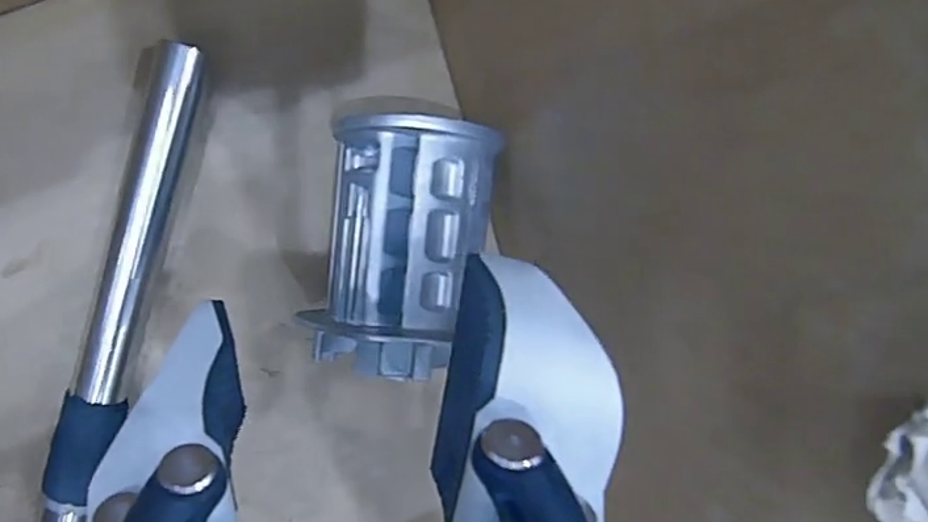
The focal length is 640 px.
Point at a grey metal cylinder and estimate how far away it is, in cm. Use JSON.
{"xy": [413, 179], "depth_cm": 15.8}
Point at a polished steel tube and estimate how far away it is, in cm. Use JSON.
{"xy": [179, 78], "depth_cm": 17.0}
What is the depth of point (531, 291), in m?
0.106
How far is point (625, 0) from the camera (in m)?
0.110
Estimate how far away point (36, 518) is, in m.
0.202
